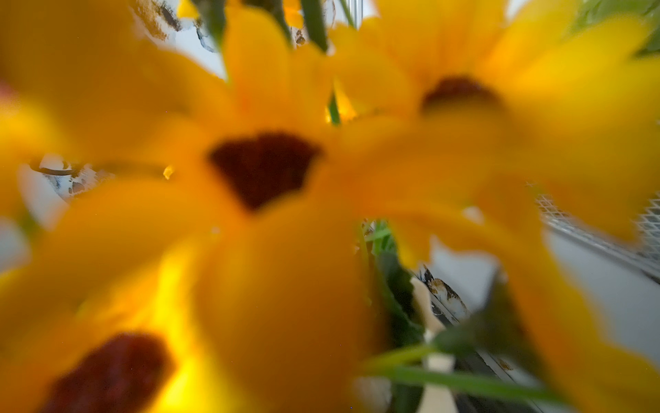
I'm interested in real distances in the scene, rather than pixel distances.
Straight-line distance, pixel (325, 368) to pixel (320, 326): 1.0 cm.
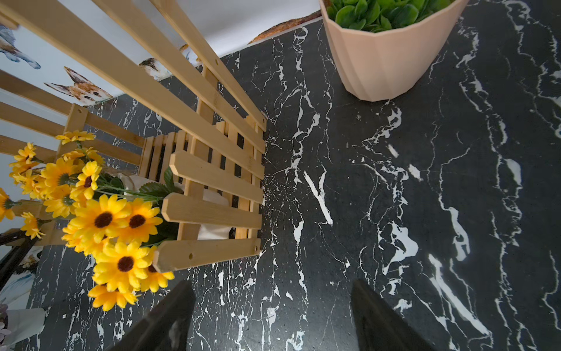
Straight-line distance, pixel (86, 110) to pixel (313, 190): 39.5 cm.
